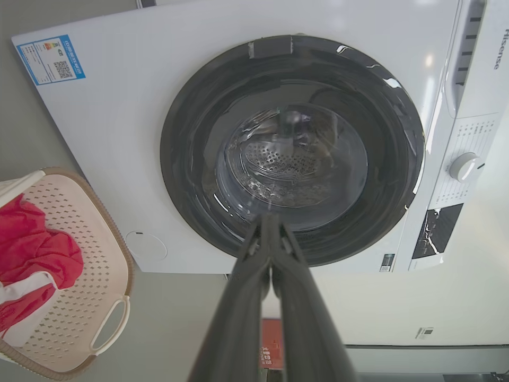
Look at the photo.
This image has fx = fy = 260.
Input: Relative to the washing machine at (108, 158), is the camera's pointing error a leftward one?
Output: No
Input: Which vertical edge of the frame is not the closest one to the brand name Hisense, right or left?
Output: Left
